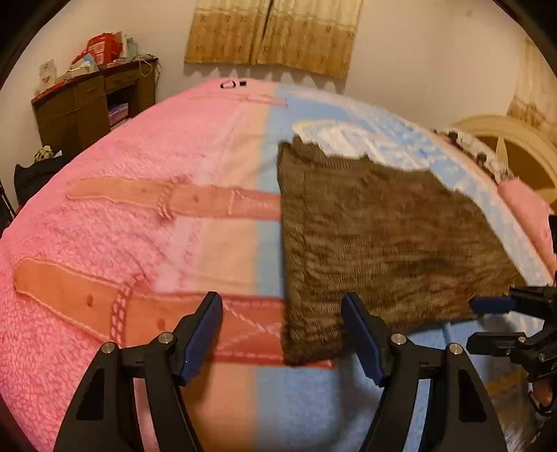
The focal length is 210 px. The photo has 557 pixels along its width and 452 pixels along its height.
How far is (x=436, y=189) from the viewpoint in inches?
10.09

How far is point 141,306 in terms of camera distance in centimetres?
10.7

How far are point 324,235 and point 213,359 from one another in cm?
11.6

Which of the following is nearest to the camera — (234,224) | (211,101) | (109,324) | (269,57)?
(109,324)

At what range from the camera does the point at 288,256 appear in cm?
14.3

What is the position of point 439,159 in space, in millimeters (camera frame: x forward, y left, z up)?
(507, -505, 253)

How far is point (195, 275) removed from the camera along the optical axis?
13.2cm

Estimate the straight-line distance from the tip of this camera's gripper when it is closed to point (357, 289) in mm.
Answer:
53

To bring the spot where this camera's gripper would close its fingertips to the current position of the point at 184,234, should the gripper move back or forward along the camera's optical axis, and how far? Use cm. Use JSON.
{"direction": "forward", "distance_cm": 2.1}

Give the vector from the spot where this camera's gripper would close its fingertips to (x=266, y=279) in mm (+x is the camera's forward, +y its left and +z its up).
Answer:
(13, 10, 8)

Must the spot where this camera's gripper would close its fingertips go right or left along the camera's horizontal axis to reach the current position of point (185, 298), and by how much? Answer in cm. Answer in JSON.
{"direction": "left", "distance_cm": 5.9}

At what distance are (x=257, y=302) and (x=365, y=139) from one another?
435mm

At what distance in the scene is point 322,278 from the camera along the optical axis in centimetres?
13.7

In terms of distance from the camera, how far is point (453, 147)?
0.902 m

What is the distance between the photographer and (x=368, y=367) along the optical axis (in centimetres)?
7.0

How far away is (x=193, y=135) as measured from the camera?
26.6cm

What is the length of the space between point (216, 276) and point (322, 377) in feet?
0.301

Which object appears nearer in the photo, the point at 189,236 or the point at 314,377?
the point at 314,377

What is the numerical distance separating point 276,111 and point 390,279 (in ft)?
1.486

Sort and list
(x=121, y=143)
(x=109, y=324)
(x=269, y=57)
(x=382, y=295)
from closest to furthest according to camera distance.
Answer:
1. (x=109, y=324)
2. (x=382, y=295)
3. (x=121, y=143)
4. (x=269, y=57)

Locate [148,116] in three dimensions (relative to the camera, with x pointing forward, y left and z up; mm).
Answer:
(339, 284, 264)

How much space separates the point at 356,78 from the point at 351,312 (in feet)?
7.466

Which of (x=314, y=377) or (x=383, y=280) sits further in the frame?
(x=383, y=280)

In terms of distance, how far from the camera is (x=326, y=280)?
0.449ft

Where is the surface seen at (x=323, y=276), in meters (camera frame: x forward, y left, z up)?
(0.138, -0.028, -0.025)

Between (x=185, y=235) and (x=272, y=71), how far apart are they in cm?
210.0

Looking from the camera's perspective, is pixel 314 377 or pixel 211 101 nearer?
pixel 314 377
